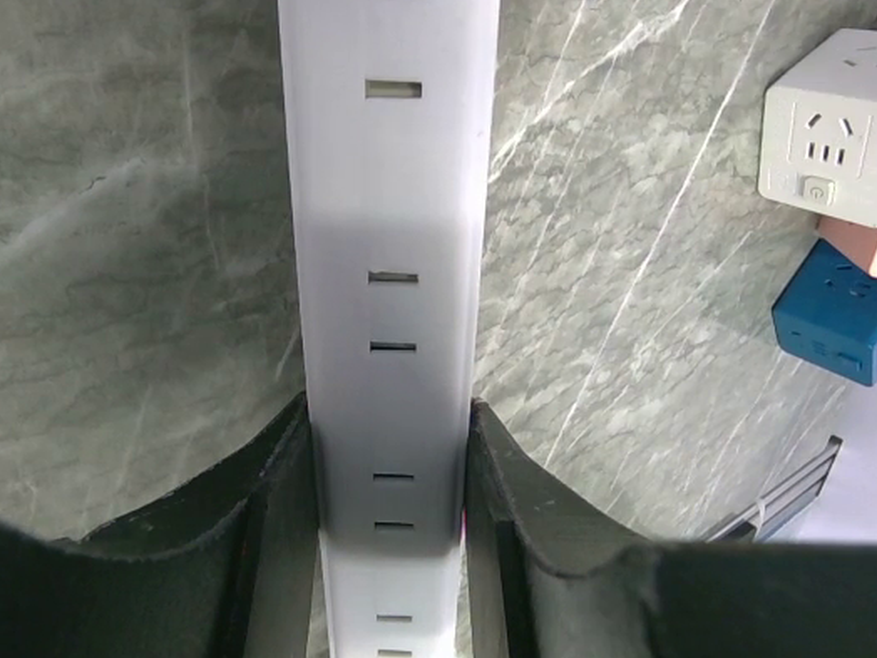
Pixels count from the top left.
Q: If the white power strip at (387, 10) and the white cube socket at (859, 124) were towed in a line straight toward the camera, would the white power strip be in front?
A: yes
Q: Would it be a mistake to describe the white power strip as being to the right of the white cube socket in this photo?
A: yes
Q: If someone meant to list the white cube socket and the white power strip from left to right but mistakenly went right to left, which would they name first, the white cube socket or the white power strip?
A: the white cube socket
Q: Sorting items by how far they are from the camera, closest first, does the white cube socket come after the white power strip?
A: yes
